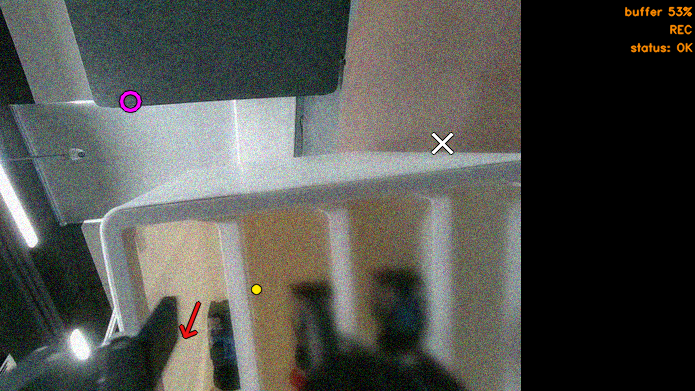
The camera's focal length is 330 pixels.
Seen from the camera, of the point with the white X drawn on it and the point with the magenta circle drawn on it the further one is the point with the magenta circle drawn on it.
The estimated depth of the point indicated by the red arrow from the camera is 32 centimeters.
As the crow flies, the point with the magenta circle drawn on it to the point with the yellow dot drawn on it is 275 centimeters.
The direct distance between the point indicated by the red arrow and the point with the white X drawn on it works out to 33 centimeters.
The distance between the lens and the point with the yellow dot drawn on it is 27 centimeters.
